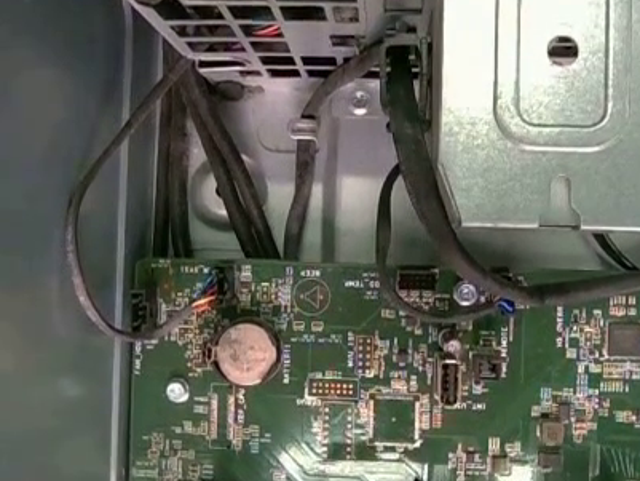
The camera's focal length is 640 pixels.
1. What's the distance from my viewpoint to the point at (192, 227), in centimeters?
Somewhere near 23.2 cm.
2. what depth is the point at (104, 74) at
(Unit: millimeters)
It's about 194 mm away.
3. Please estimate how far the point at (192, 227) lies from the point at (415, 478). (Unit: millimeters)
Somewhere around 116 mm.
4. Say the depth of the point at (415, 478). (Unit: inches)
About 8.1 in from the camera.
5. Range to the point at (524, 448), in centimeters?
About 20.2 cm.
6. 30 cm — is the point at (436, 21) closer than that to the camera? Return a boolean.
True
